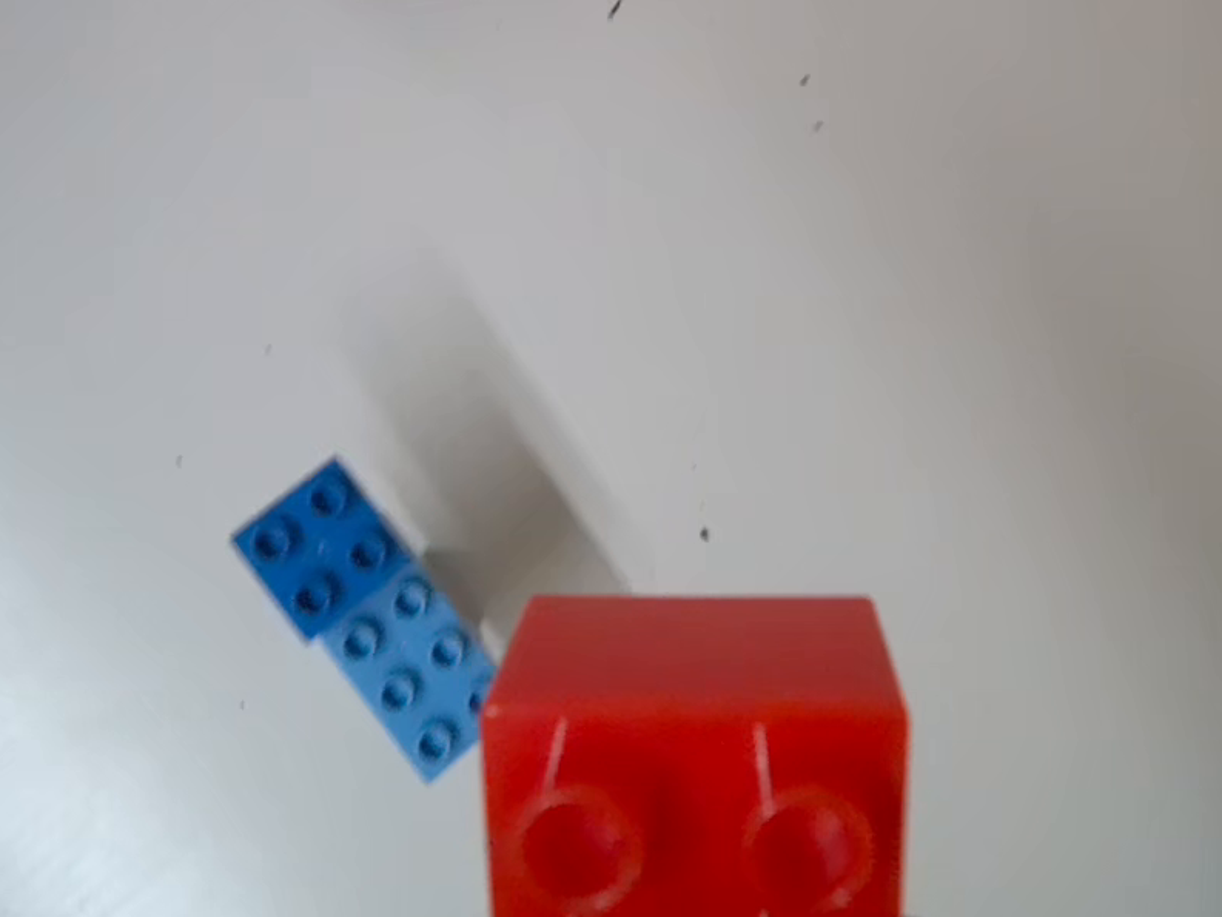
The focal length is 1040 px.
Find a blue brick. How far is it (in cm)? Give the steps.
Position in the image: (404, 646)
Edges: (371, 708), (474, 632)
Apparent size = √((474 - 371)² + (708 - 632)²) = 128 px
Real size ≈ 3.5 cm
Depth = focal length × real size / apparent size = 1040 × 3.5 / 128 = 28.4 cm
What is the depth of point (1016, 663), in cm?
41.3
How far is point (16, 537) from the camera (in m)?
0.341
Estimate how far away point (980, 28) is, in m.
0.443
